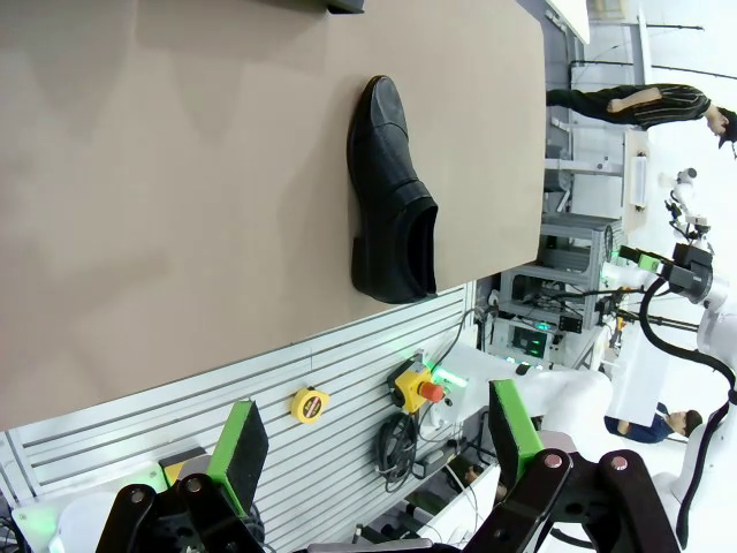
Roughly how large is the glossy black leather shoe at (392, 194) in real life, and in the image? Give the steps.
Actual size ≈ 27.1 cm
Edges: (389, 78), (396, 303)
Apparent size = √((396 − 389)² + (303 − 78)²) = 225 px
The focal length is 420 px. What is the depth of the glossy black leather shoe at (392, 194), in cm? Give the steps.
Depth = focal length × actual size ÷ apparent size = 420 × 27.1 ÷ 225 = 50.6 cm
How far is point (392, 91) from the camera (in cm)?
47.0
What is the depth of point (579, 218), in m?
2.553
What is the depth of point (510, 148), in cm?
78.4
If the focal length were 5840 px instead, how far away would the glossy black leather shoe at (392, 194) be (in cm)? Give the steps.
Depth = focal length × actual size ÷ apparent size = 5840 × 27.1 ÷ 225 = 703.4 cm
